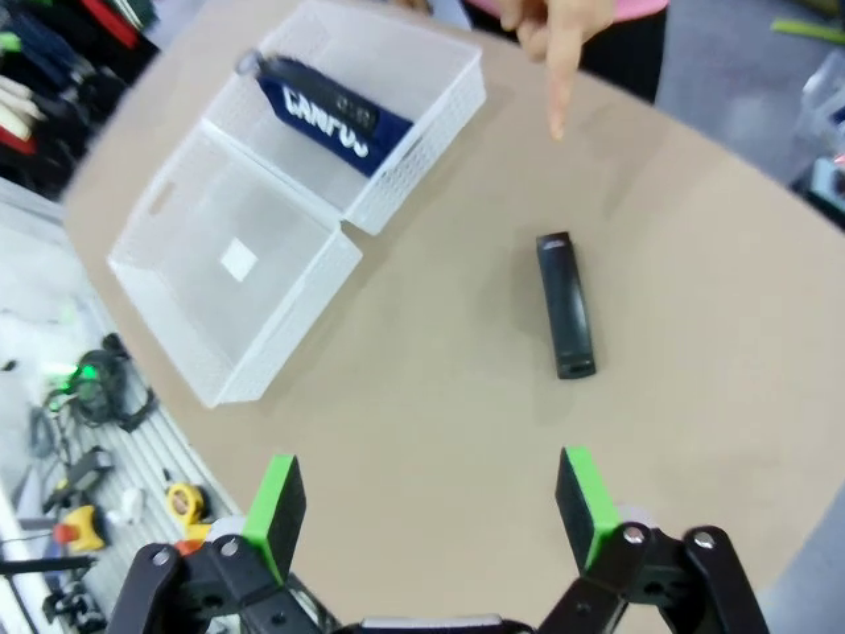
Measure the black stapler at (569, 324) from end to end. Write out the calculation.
Physical span ≈ 12.2 cm
Edges: (554, 232), (578, 378)
Apparent span = √((578 - 554)² + (378 - 232)²) = 148 px
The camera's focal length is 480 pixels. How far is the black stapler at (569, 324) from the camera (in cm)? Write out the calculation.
Distance from the camera = focal length · physical span / apparent span = 480 · 12.2 / 148 = 39.6 cm
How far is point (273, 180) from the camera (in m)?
0.479
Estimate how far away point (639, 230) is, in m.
0.394
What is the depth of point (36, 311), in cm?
160.4
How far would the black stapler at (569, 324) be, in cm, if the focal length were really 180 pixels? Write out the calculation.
Distance from the camera = focal length · physical span / apparent span = 180 · 12.2 / 148 = 14.8 cm
